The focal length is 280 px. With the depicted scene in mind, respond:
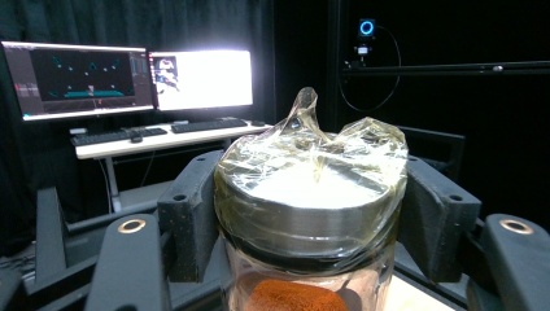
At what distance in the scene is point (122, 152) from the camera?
135.9 cm

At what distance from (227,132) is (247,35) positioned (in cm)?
95.4

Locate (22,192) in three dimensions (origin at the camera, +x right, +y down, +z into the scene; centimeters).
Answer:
(-143.8, 21.4, 159.9)

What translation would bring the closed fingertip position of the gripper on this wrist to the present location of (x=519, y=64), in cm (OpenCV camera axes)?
(79.3, -30.5, 79.8)

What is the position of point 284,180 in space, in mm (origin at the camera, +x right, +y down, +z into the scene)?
(3, 7, 79)

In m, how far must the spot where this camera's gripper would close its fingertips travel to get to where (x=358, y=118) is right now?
1.45

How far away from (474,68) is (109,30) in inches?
76.31

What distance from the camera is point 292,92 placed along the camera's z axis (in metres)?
1.53

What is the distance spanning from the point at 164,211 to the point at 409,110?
1.37 metres

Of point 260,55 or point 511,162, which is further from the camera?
point 260,55

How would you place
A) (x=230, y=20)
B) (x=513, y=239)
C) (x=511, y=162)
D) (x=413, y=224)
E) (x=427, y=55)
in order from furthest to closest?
1. (x=230, y=20)
2. (x=427, y=55)
3. (x=511, y=162)
4. (x=413, y=224)
5. (x=513, y=239)

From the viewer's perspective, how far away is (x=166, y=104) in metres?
1.82

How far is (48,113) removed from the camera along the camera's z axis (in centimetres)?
144.8

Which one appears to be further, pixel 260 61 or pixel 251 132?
pixel 260 61

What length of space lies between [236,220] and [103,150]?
1.48 metres

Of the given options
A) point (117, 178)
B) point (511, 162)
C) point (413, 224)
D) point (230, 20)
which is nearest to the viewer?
point (413, 224)

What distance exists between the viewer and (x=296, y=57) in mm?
1466

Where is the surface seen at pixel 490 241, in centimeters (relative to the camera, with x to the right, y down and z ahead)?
(4.9, 1.9, 6.2)

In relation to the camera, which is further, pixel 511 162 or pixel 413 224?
pixel 511 162

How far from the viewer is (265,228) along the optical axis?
0.07 meters

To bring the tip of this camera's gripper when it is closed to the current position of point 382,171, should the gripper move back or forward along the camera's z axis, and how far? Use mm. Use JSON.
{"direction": "back", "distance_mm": 31}

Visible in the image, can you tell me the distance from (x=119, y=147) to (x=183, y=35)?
0.98 m

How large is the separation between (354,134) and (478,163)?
1.22 m

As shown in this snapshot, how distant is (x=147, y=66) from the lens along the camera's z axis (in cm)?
172.9

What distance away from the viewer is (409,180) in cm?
8.6

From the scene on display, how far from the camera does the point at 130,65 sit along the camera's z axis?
166.7 cm

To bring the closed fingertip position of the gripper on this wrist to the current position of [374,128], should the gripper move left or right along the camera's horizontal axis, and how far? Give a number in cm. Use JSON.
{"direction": "right", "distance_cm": 2.6}
